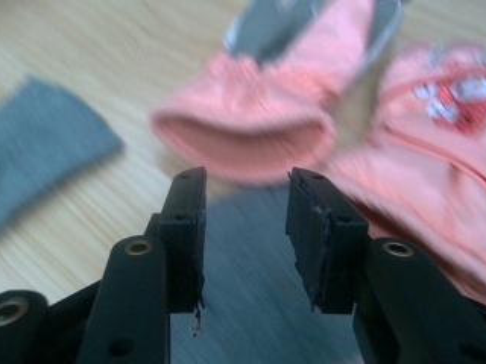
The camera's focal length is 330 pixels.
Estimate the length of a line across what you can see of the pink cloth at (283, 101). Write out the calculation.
Actual size ≈ 11.9 cm
Opposite edges: (174, 151), (358, 68)
Apparent size = √((358 − 174)² + (151 − 68)²) = 202 px
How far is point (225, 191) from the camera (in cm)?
19.8
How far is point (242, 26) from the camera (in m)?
0.232
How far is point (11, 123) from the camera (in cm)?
20.7
